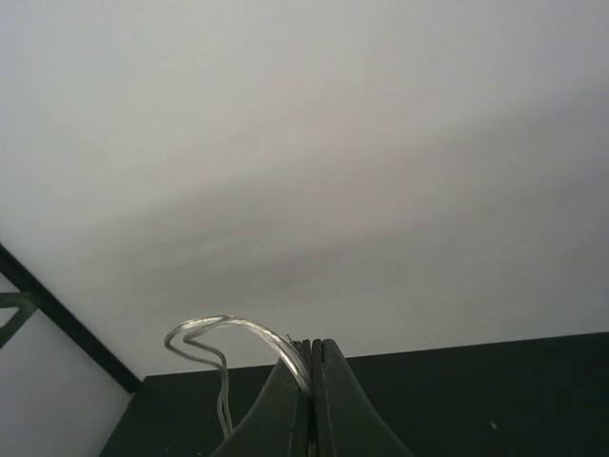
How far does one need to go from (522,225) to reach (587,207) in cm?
7.4

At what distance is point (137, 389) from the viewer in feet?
3.03

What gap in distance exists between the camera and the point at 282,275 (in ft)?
2.09

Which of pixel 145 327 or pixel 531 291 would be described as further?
pixel 145 327

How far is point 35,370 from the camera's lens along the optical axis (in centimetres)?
78.3

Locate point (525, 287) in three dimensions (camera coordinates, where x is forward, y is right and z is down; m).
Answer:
(0.549, 0.334, 0.085)

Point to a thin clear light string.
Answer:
(229, 321)

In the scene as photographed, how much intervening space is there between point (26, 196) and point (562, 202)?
0.83m

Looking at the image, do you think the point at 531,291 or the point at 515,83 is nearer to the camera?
the point at 515,83

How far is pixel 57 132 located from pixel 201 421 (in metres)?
0.60

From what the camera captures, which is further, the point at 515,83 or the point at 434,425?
the point at 434,425

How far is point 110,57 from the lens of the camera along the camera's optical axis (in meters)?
0.47

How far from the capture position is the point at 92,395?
0.88m

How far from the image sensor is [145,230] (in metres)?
0.64

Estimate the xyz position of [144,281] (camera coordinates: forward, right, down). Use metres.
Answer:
(0.721, -0.304, 0.100)

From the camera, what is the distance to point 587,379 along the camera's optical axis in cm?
53.0

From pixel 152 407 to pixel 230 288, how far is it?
0.41 meters

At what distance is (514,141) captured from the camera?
430mm
